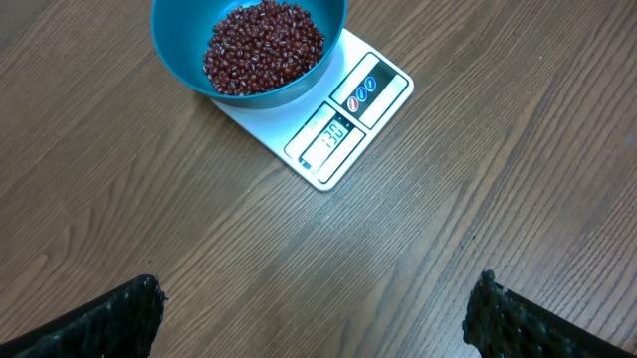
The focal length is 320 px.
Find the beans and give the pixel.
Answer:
(264, 45)

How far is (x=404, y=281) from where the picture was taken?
311 mm

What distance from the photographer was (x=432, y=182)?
32.8 centimetres

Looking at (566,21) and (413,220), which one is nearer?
(413,220)

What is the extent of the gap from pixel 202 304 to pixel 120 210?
0.137 meters

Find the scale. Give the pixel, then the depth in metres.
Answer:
[343, 123], 0.328 metres

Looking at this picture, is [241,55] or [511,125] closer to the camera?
[241,55]

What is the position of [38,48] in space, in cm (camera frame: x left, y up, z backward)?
(35.3, 16.6, -40.1)

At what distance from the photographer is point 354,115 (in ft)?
1.081

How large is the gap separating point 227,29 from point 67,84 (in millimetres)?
225

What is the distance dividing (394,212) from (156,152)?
0.267 metres

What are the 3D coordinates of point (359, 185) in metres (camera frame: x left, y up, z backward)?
(-0.041, -0.005, -0.333)

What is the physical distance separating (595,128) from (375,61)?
23.5 cm

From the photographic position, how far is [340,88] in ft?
1.091

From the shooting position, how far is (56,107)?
38.1cm

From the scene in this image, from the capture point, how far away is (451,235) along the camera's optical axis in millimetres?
317

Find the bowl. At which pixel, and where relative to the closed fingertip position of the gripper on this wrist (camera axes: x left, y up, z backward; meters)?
[174, 45], offset (0.129, 0.155, -0.192)

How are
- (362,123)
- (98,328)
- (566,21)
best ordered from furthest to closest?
(566,21)
(362,123)
(98,328)

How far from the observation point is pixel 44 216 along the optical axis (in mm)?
354

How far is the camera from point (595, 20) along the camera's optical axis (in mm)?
350
